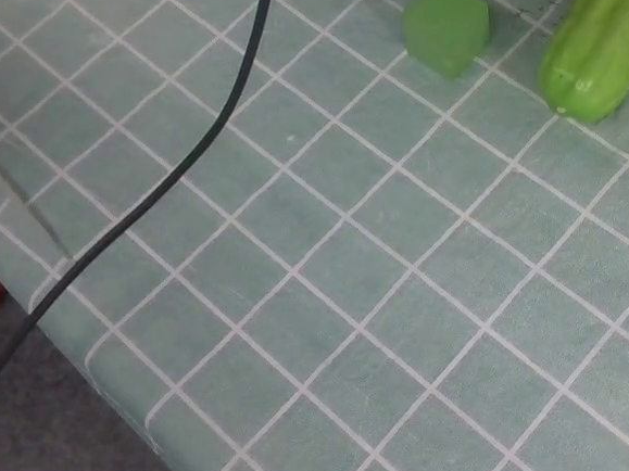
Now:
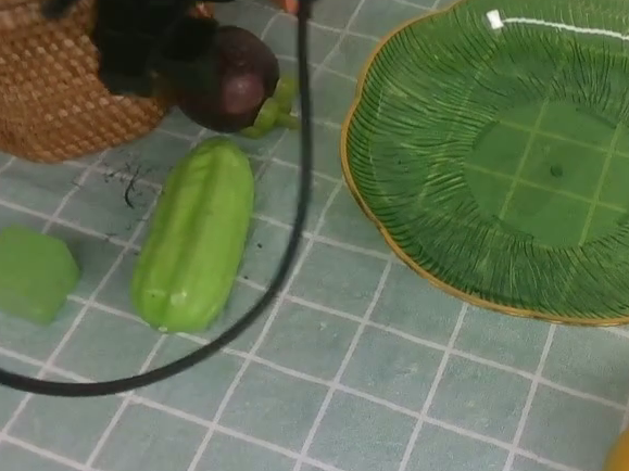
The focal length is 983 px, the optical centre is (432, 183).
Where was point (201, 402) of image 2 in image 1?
[578, 188]
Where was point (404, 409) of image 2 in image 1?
out of view
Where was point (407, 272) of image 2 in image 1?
out of view
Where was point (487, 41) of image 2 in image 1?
out of view
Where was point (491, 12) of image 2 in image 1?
out of view
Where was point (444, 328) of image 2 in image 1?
out of view
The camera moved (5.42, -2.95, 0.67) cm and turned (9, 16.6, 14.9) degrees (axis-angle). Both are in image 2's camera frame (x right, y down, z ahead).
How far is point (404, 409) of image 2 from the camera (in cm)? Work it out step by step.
Same point in image 1: out of view, so can't triangulate
Estimated depth: about 50.0 cm
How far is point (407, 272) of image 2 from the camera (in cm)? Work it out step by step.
Same point in image 1: out of view, so can't triangulate
Estimated depth: about 54.8 cm
